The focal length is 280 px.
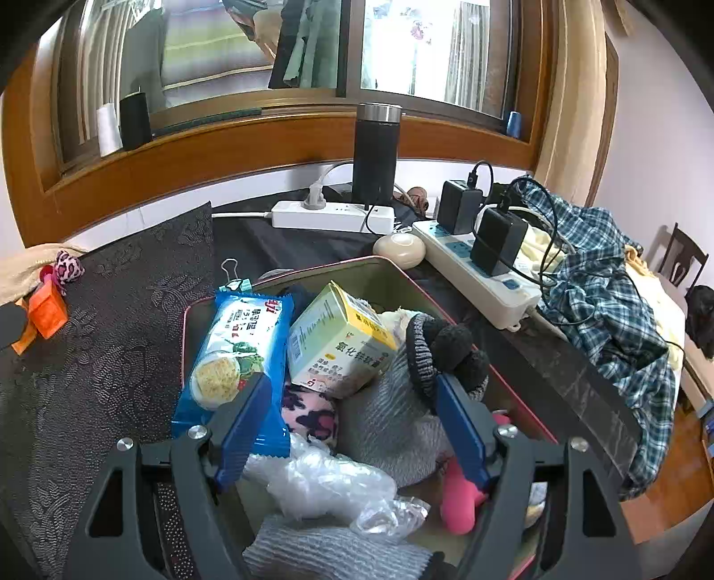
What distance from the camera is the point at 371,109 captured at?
32.5 centimetres

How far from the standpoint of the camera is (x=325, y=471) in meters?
0.108

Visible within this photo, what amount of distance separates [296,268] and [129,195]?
15.52 inches

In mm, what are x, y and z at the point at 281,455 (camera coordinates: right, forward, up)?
(-31, 108, -68)

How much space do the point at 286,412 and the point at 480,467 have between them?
0.350 ft

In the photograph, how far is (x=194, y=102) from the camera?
1.315 feet

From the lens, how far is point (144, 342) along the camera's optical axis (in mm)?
221

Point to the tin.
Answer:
(518, 393)

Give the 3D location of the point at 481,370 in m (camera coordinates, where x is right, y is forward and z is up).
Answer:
(0.061, 0.115, -0.031)

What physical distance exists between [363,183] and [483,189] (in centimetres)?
63.4

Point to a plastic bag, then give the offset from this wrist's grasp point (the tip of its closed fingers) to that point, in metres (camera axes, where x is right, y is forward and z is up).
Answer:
(326, 482), offset (-0.012, -0.026, -0.043)

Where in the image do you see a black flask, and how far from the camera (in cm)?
(375, 156), 37.0 cm

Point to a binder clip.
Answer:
(232, 272)

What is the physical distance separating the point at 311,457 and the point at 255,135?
529 millimetres

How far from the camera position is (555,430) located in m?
0.170

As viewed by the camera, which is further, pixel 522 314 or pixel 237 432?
pixel 522 314

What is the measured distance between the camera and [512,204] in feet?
1.816

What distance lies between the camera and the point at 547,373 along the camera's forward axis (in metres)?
0.216

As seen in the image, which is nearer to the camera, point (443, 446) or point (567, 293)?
point (443, 446)

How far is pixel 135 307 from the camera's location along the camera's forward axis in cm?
25.6

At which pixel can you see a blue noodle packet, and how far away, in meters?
(239, 353), 0.134 meters

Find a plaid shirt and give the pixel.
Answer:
[603, 304]

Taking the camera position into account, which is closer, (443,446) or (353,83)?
(443,446)
